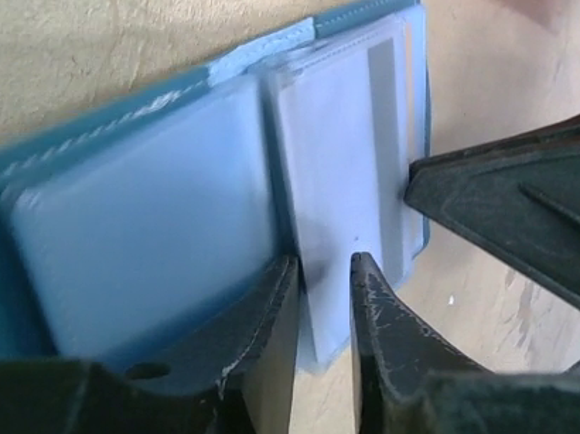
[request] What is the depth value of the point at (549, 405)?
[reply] around 3.1 cm
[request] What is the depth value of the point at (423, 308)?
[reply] around 24.1 cm
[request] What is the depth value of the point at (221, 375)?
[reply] around 7.2 cm
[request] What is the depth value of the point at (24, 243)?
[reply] around 9.6 cm
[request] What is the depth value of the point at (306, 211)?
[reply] around 14.1 cm
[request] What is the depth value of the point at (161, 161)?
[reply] around 11.0 cm
